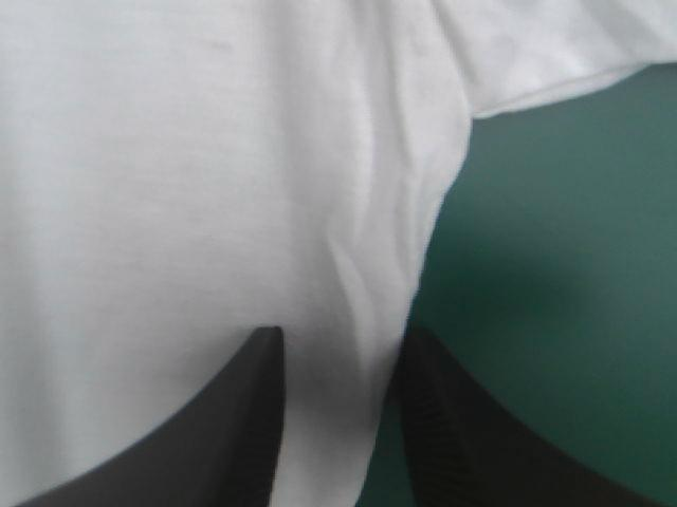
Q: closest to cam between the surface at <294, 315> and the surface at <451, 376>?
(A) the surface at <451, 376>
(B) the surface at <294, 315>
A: (A)
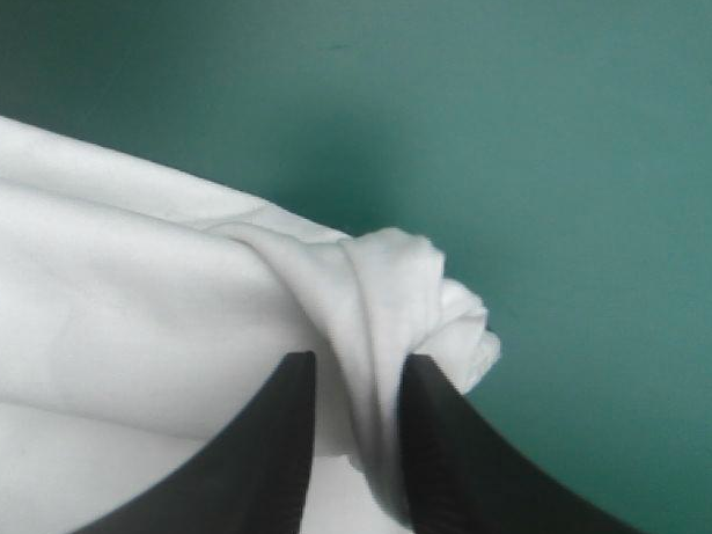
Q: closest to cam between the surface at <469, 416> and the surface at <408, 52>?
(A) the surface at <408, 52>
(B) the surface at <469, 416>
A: (B)
